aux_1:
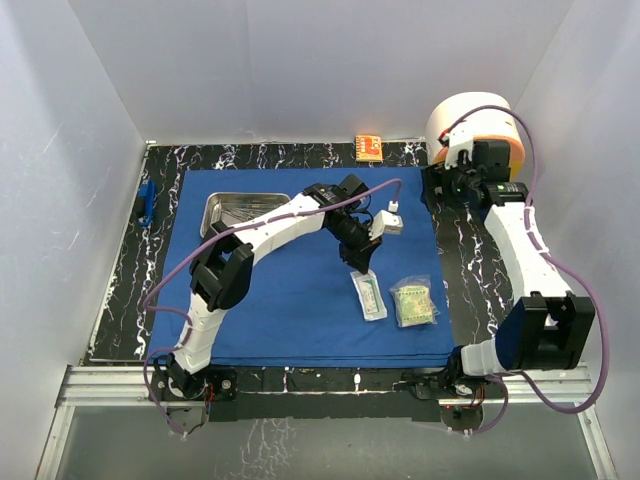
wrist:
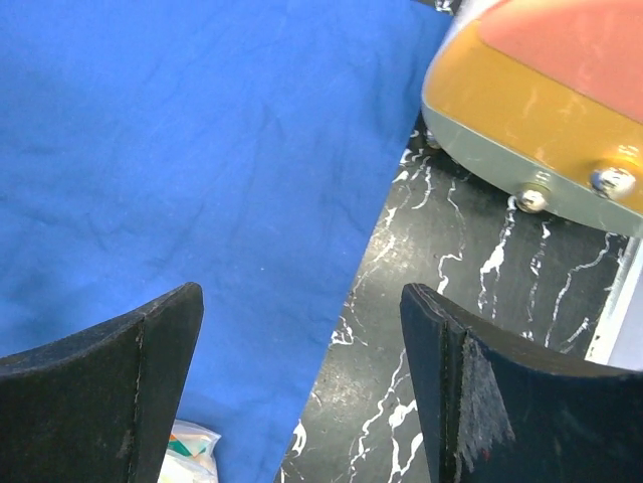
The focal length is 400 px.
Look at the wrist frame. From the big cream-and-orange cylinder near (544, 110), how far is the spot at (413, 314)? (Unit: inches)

5.6 inches

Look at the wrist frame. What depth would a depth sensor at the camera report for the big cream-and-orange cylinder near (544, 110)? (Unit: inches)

7.9 inches

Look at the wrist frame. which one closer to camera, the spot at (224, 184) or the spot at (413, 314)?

the spot at (413, 314)

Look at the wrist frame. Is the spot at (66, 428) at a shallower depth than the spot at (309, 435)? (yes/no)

yes

